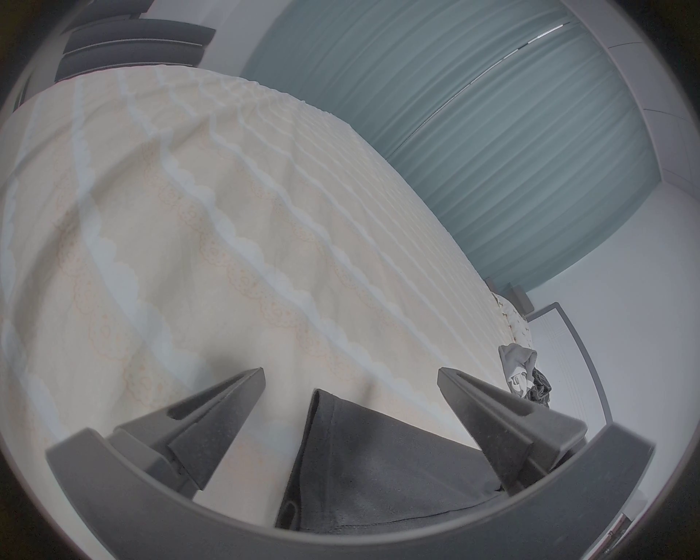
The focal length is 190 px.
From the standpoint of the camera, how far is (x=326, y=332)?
13.5 centimetres

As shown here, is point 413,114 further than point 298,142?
Yes

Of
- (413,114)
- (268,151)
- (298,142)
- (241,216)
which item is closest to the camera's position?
(241,216)

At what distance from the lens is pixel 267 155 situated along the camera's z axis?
20.0cm

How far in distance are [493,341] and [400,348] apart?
56.1 centimetres

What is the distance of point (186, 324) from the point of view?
0.077 meters

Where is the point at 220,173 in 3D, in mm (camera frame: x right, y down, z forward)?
(-114, -95, 135)

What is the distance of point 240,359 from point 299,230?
121 mm

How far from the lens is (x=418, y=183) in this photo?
125.4 centimetres

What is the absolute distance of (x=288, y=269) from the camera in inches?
5.52

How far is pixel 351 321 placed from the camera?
158mm

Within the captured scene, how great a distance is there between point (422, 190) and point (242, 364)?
151.6 centimetres

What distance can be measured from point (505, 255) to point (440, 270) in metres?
1.425

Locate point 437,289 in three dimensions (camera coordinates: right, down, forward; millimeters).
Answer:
(172, 17, 345)

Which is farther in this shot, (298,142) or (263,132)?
(298,142)

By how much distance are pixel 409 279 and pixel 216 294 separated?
0.249 meters

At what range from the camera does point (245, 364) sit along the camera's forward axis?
3.47 inches

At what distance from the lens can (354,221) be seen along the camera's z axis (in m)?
0.255

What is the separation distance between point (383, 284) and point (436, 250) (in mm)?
374

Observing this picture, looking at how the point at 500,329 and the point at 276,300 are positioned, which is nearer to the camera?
the point at 276,300

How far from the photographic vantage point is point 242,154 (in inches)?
6.69

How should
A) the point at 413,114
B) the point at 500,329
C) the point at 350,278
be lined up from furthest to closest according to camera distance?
the point at 413,114 → the point at 500,329 → the point at 350,278

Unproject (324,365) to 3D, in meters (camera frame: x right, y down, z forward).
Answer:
(-0.016, 0.057, 0.120)
